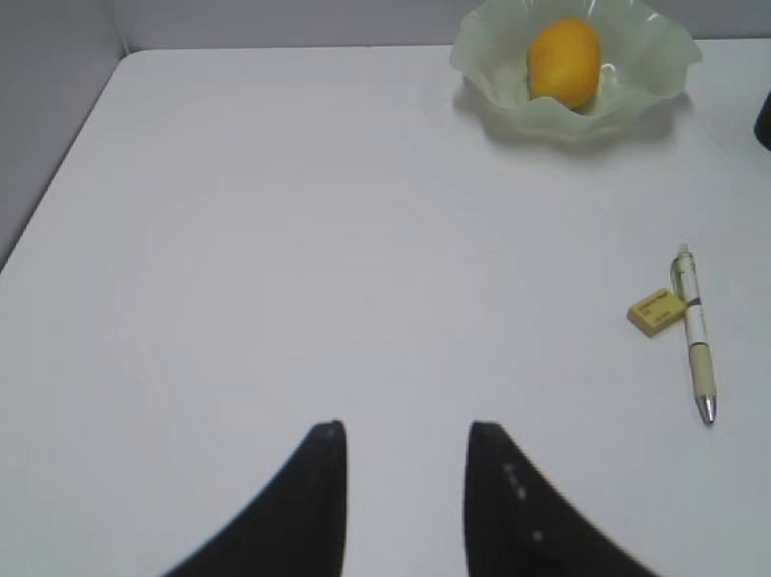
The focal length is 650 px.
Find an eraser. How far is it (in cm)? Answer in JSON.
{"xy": [660, 311], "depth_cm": 42.9}
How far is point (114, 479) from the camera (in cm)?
37.5
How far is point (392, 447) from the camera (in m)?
0.382
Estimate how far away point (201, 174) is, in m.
0.558
